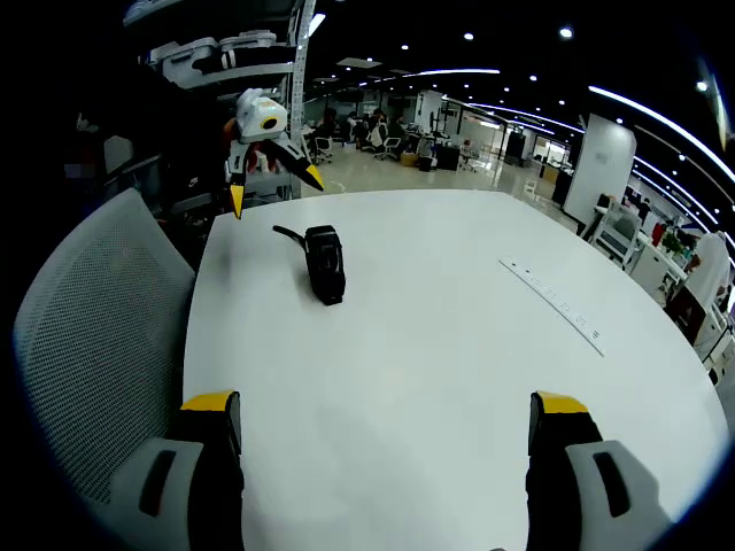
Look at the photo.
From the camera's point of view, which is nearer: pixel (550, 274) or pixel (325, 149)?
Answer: pixel (550, 274)
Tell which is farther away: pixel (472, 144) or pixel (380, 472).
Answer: pixel (472, 144)
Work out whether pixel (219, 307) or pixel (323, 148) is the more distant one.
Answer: pixel (323, 148)
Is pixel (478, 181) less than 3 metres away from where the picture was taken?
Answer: no
